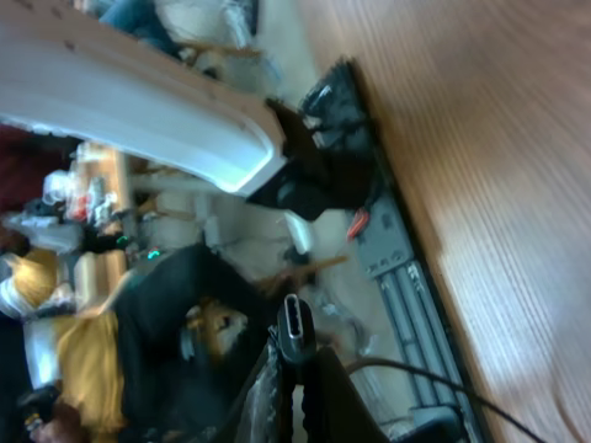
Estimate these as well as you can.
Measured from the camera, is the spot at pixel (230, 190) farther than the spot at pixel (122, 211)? no
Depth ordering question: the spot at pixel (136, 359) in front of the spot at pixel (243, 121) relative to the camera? no
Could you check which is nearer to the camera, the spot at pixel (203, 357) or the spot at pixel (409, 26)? the spot at pixel (409, 26)
